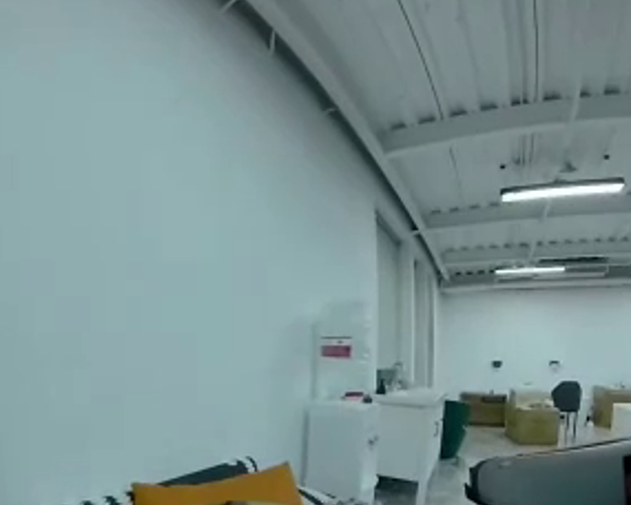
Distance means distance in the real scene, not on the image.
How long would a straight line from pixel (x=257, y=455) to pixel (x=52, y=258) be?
About 3.6 feet.
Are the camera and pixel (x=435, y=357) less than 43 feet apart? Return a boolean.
True
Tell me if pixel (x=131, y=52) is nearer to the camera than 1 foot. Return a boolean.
False
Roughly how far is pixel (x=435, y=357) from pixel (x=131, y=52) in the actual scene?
About 18.2 feet.
